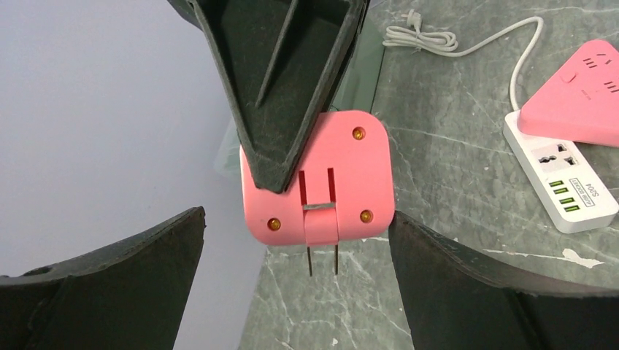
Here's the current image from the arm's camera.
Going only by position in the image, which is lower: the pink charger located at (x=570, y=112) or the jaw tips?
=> the jaw tips
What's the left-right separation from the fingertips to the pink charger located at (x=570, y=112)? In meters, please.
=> right: 0.296
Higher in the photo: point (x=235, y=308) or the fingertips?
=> the fingertips
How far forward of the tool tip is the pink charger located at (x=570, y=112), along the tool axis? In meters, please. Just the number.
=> 0.197
